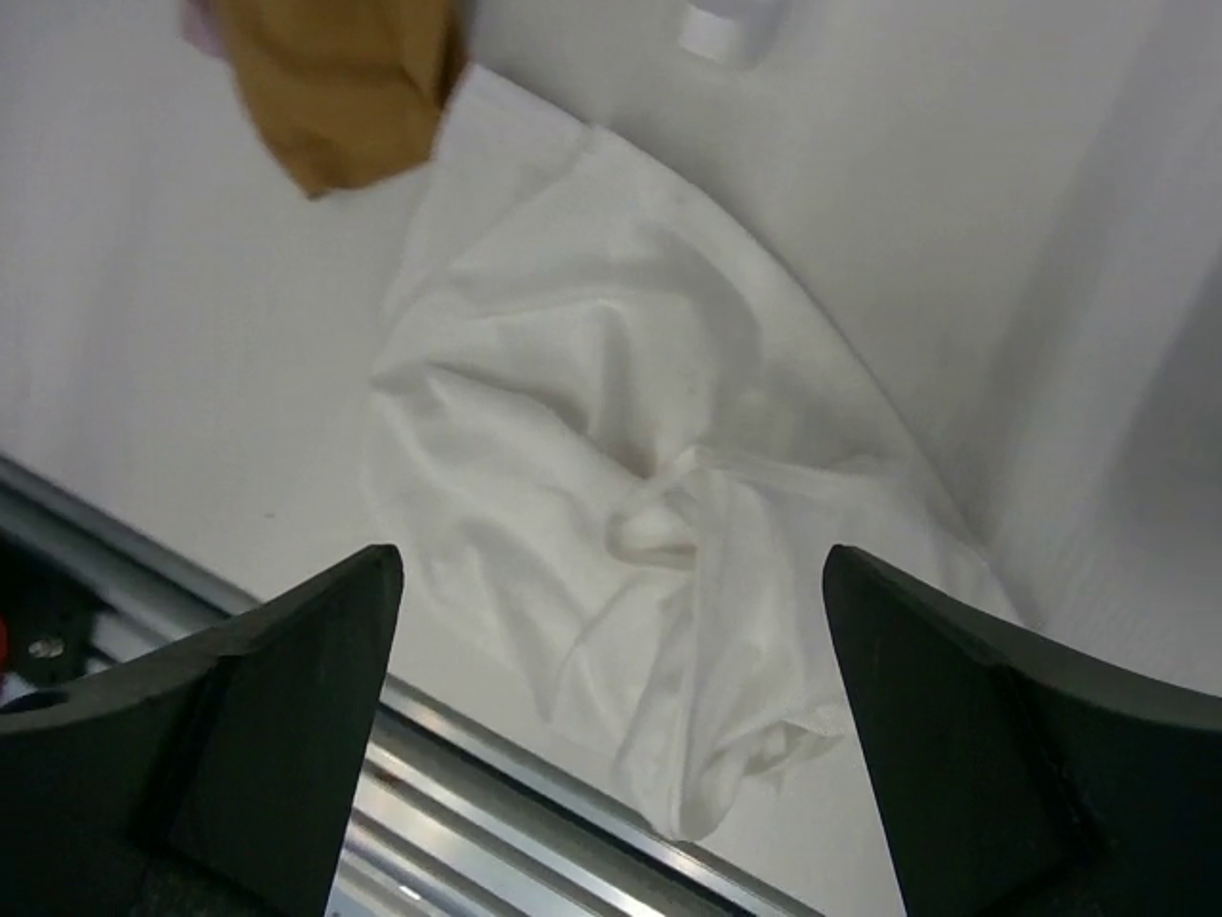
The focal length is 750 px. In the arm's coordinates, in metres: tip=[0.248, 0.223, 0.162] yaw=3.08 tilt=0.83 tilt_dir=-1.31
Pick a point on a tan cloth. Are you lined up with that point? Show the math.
Tan cloth: pixel (346, 81)
Spot straight below the gripper: (713, 498)
Error right in the picture ≈ -0.156 m
Error up in the picture ≈ 0.162 m
Picture right, in the arm's axes = (cos(yaw), sin(yaw)) = (cos(3.08), sin(3.08)) = (-0.998, 0.062)
Picture up, in the arm's axes = (-sin(yaw), cos(yaw)) = (-0.062, -0.998)
Move = error right × picture right + error up × picture up = -0.156 × (-0.998, 0.062) + 0.162 × (-0.062, -0.998) = (0.146, -0.171) m
Target = tip + move = (0.248, 0.223) + (0.146, -0.171) = (0.394, 0.052) m
Distance to move = √(0.146² + (-0.171)²) = 0.225 m
Lined up (within 0.02 m)? 0.225 ≥ 0.02, so no
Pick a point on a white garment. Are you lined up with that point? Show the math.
White garment: pixel (631, 440)
Spot straight below the gripper: (713, 498)
Error right in the picture ≈ -0.043 m
Error up in the picture ≈ 0.015 m
Picture right, in the arm's axes = (cos(yaw), sin(yaw)) = (cos(3.08), sin(3.08)) = (-0.998, 0.062)
Picture up, in the arm's axes = (-sin(yaw), cos(yaw)) = (-0.062, -0.998)
Move = error right × picture right + error up × picture up = -0.043 × (-0.998, 0.062) + 0.015 × (-0.062, -0.998) = (0.042, -0.018) m
Target = tip + move = (0.248, 0.223) + (0.042, -0.018) = (0.290, 0.205) m
Distance to move = √(0.042² + (-0.018)²) = 0.046 m
Lined up (within 0.02 m)? 0.046 ≥ 0.02, so no
